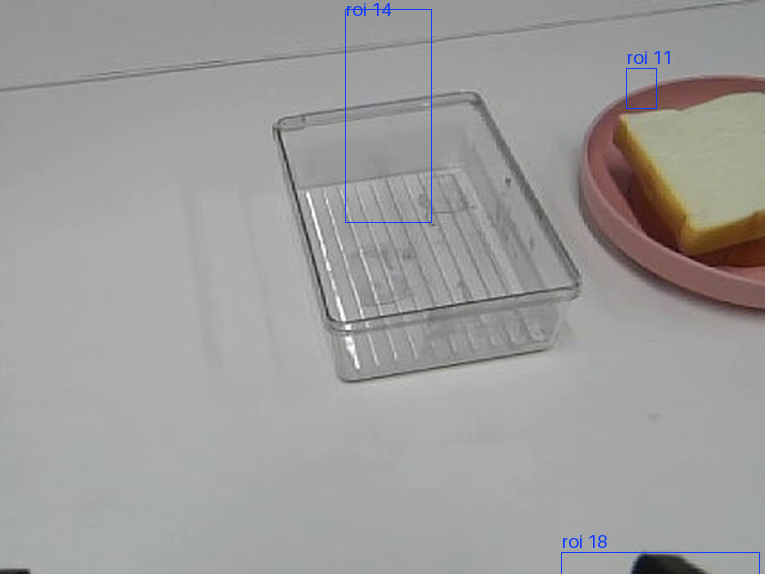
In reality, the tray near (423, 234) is 14 centimeters wide.
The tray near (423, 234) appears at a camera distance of 55 centimeters.
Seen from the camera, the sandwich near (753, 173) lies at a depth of 50 centimeters.
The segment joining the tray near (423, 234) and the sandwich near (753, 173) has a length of 19 centimeters.
